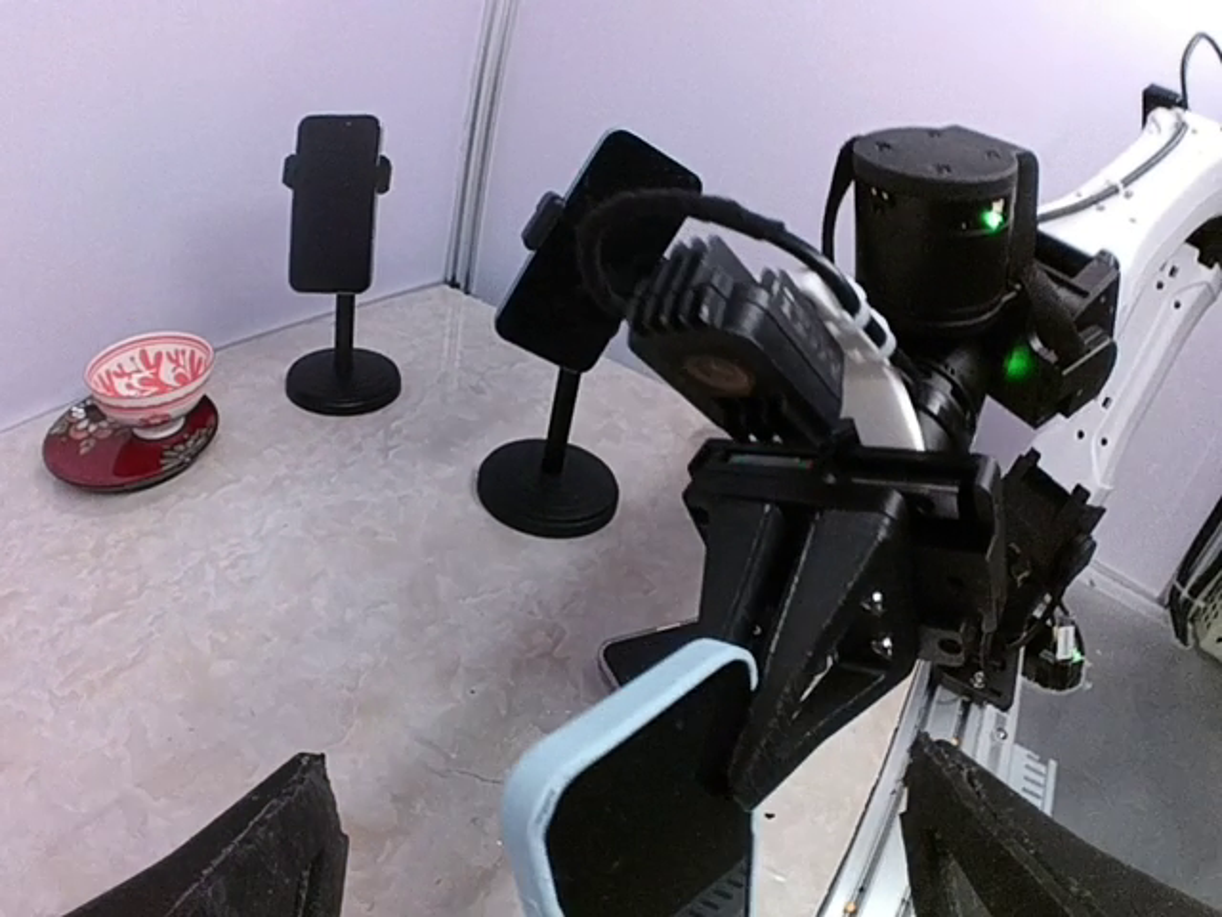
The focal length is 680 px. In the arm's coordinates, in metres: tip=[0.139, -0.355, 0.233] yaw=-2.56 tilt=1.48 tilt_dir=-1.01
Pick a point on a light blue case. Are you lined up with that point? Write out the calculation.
Light blue case: at (545, 772)
Spot straight below the gripper: (577, 888)
Error right in the picture ≈ -0.011 m
Error up in the picture ≈ 0.014 m
Picture right, in the arm's axes = (cos(yaw), sin(yaw)) = (cos(-2.56), sin(-2.56)) = (-0.836, -0.549)
Picture up, in the arm's axes = (-sin(yaw), cos(yaw)) = (0.549, -0.836)
Move = error right × picture right + error up × picture up = -0.011 × (-0.836, -0.549) + 0.014 × (0.549, -0.836) = (0.017, -0.006) m
New position = tip + move = (0.139, -0.355) + (0.017, -0.006) = (0.156, -0.361) m
Distance to move = √(0.017² + (-0.006)²) = 0.018 m
Lined up (within 0.02 m)? 0.018 < 0.02, so yes
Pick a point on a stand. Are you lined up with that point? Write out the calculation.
Stand: at (545, 488)
Spot straight below the gripper: (577, 888)
Error right in the picture ≈ -0.011 m
Error up in the picture ≈ 0.377 m
Picture right, in the arm's axes = (cos(yaw), sin(yaw)) = (cos(-2.56), sin(-2.56)) = (-0.836, -0.549)
Picture up, in the arm's axes = (-sin(yaw), cos(yaw)) = (0.549, -0.836)
Move = error right × picture right + error up × picture up = -0.011 × (-0.836, -0.549) + 0.377 × (0.549, -0.836) = (0.216, -0.309) m
New position = tip + move = (0.139, -0.355) + (0.216, -0.309) = (0.355, -0.664) m
Distance to move = √(0.216² + (-0.309)²) = 0.377 m
Lined up (within 0.02 m)? 0.377 ≥ 0.02, so no
